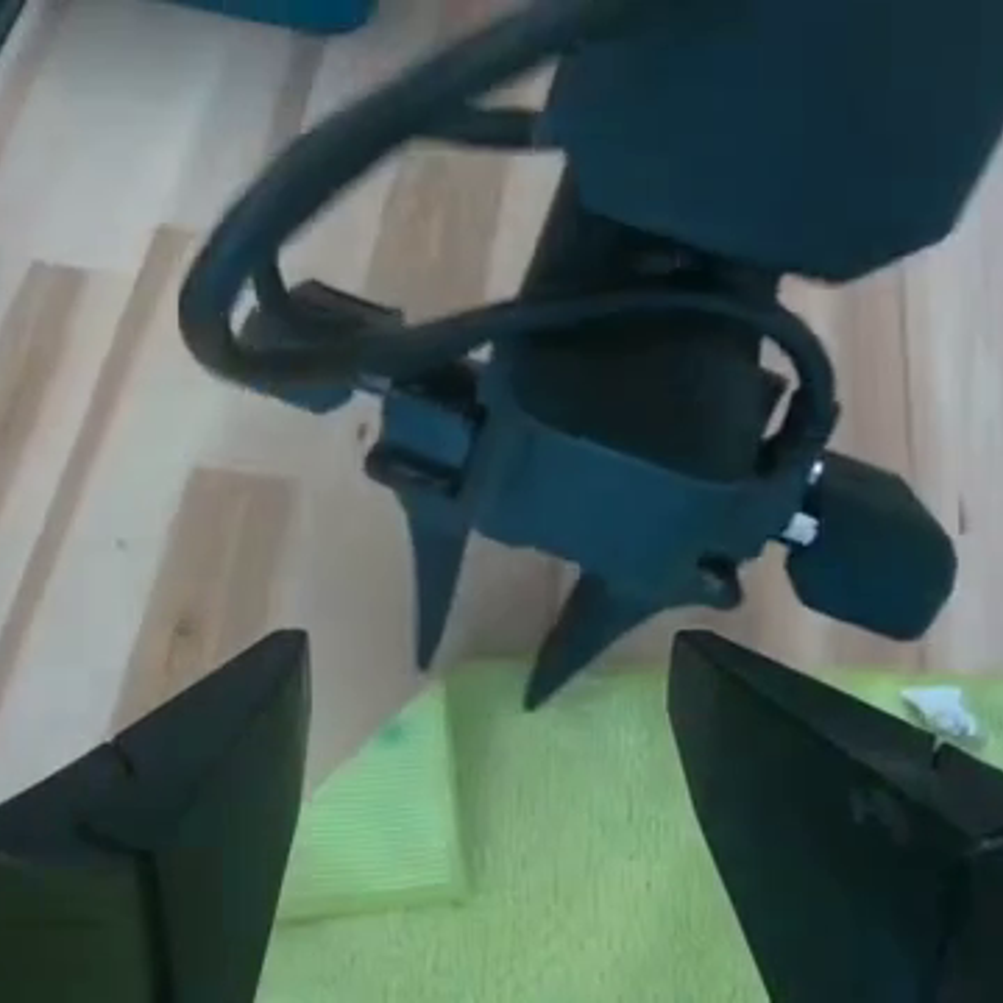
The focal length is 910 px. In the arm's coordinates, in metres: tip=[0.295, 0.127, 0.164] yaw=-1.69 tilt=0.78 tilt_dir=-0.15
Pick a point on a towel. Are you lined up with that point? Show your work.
Towel: pixel (597, 837)
Where the gripper would land, going straight down: (424, 810)
Error right in the picture ≈ 0.052 m
Error up in the picture ≈ -0.008 m
Picture right, in the arm's axes = (cos(yaw), sin(yaw)) = (cos(-1.69), sin(-1.69)) = (-0.119, -0.993)
Picture up, in the arm's axes = (-sin(yaw), cos(yaw)) = (0.993, -0.119)
Move = error right × picture right + error up × picture up = 0.052 × (-0.119, -0.993) + (-0.008) × (0.993, -0.119) = (-0.014, -0.051) m
Goal = tip + move = (0.295, 0.127) + (-0.014, -0.051) = (0.281, 0.076) m
Distance to move = √((-0.014)² + (-0.051)²) = 0.053 m
Lined up (within 0.02 m)? 0.053 ≥ 0.02, so no
